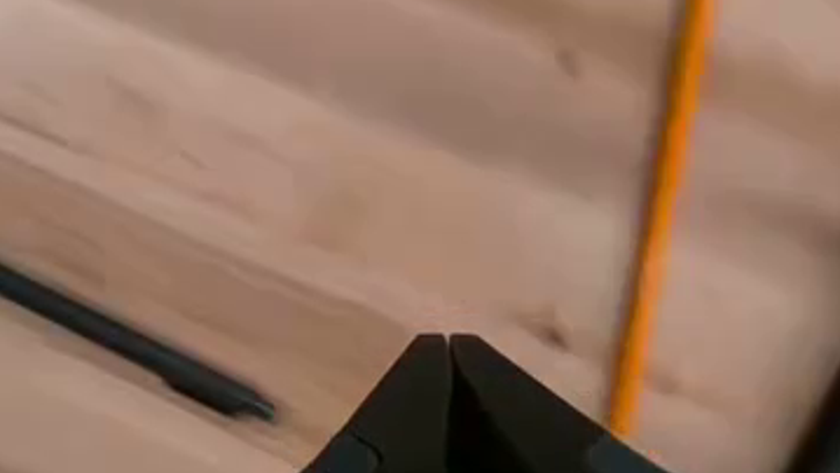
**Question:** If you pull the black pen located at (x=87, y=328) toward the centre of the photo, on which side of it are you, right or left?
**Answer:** Right

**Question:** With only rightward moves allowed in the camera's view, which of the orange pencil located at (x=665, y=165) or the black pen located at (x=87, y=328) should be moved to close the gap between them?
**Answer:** The black pen

